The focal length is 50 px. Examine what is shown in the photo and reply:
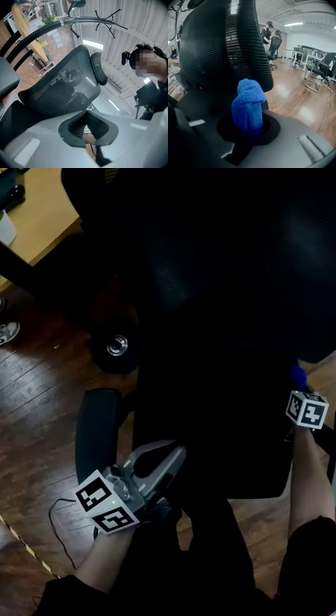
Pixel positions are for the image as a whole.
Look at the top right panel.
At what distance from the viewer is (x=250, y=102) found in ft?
0.220

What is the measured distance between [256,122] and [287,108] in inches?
34.52

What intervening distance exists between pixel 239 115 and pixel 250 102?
2.7 centimetres

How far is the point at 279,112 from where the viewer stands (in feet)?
2.067

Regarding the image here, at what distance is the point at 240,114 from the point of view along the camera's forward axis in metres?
0.065

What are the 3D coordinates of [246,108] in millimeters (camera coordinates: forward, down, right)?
(65, 34, -7)

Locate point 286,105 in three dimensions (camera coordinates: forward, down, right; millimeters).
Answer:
(692, 357, 568)

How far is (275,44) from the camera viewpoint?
114.5cm

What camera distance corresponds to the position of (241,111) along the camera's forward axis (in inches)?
2.57

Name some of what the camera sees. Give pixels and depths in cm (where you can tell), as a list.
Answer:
- seat (199, 101)
- mesh backrest (226, 45)
- cloth (248, 105): 6.6 cm

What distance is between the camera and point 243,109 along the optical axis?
0.214ft

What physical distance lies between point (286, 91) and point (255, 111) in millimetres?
1119

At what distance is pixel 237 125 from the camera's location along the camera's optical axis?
0.213 ft

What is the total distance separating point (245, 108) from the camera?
65mm

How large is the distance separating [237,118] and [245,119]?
1.3cm
